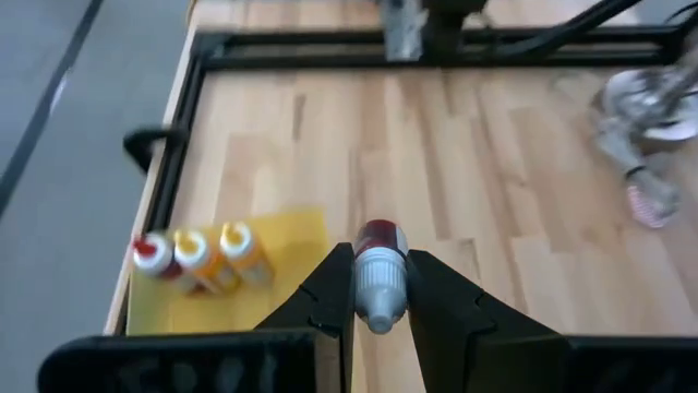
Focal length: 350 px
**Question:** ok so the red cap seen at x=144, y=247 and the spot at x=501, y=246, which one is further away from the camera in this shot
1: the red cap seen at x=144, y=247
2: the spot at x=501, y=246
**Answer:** 2

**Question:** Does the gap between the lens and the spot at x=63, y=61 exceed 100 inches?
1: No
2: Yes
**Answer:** 1

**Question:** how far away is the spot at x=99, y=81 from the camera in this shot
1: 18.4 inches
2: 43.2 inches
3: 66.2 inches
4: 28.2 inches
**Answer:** 3

